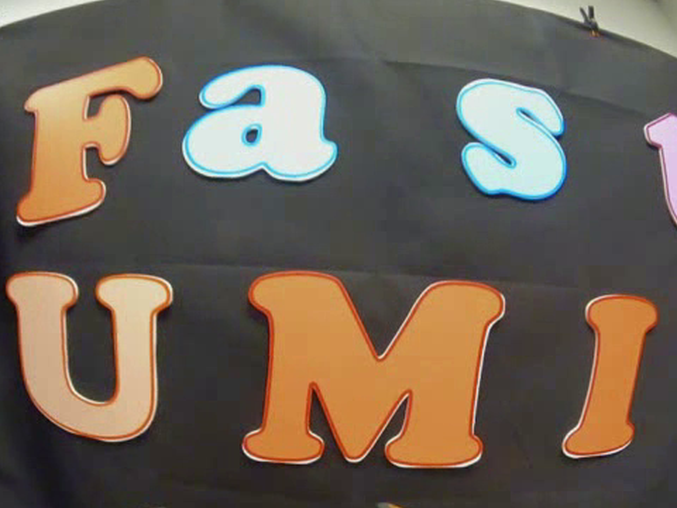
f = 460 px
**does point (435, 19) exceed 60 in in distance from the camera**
no

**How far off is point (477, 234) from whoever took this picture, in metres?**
0.649 m

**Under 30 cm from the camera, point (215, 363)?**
no

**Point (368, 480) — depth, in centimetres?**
59.1 cm

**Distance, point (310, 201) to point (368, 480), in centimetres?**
47.5 cm

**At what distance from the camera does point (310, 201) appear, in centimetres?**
64.8 cm

